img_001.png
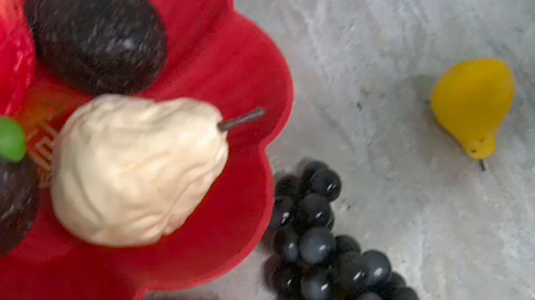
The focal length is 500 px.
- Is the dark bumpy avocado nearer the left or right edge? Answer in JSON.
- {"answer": "left"}
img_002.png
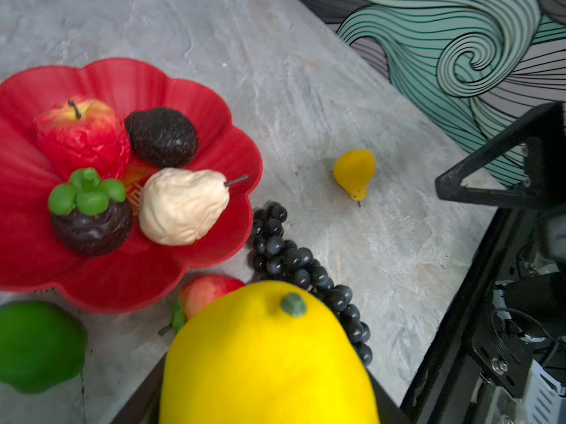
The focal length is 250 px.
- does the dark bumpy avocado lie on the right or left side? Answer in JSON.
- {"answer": "left"}
